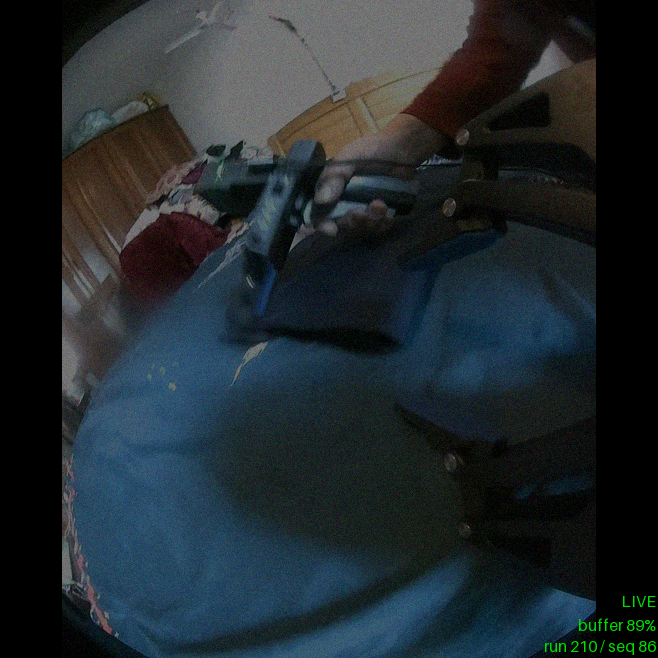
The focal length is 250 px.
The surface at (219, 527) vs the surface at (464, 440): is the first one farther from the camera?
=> yes
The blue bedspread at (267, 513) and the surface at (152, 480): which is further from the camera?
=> The surface at (152, 480) is further.
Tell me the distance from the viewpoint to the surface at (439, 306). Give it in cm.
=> Depth: 16.3 centimeters.
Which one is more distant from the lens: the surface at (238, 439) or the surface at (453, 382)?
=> the surface at (238, 439)
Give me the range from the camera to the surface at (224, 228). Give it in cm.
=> Depth: 150.4 centimeters.
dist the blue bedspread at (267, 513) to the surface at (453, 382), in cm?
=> Best guess: 12.5 centimeters.
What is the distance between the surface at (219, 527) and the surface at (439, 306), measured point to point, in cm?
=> I'd say 20.9 centimeters.
